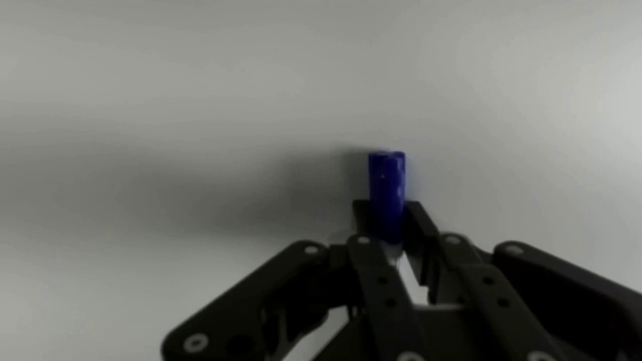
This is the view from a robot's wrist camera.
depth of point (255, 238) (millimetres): 176
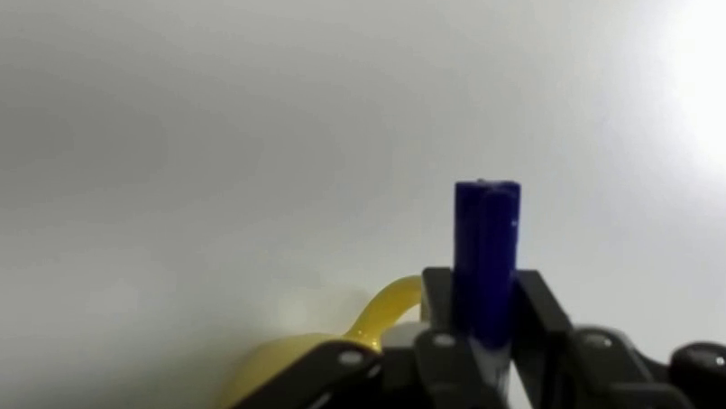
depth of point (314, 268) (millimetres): 293
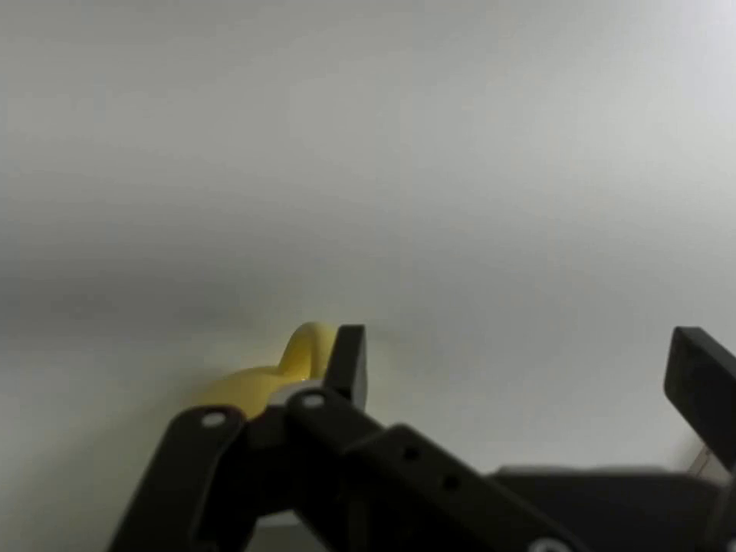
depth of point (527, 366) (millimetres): 323
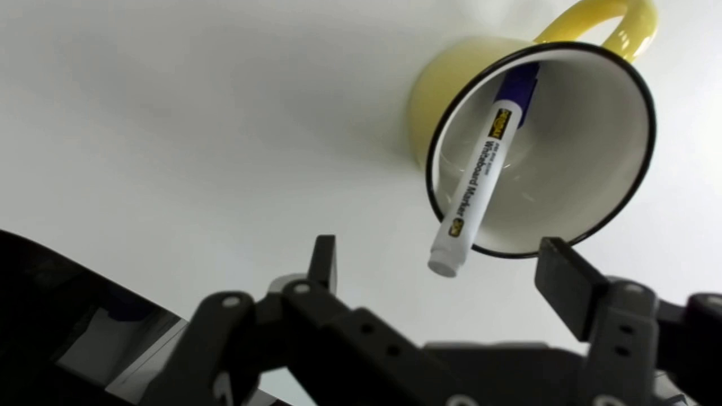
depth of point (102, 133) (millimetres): 243
